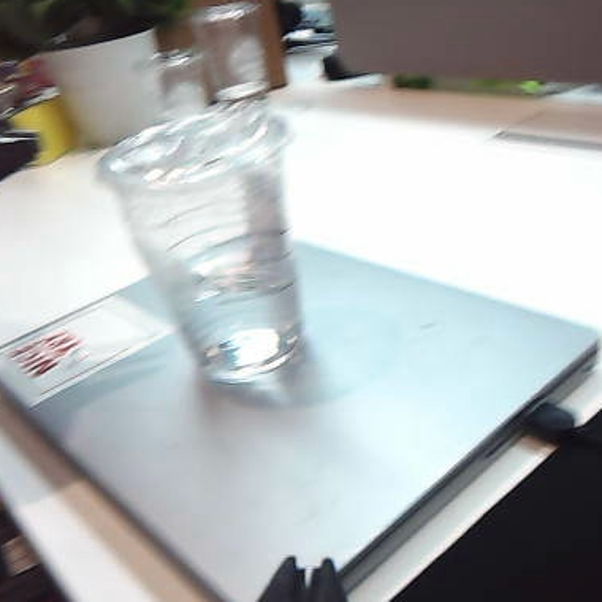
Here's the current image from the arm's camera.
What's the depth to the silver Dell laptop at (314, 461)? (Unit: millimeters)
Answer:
324 millimeters
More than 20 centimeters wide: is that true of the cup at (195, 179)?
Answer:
nope
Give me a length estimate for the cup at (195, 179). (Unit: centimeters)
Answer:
13.8 centimeters
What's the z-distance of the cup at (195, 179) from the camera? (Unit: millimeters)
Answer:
328 millimeters
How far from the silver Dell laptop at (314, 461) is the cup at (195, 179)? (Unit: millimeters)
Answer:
139 millimeters
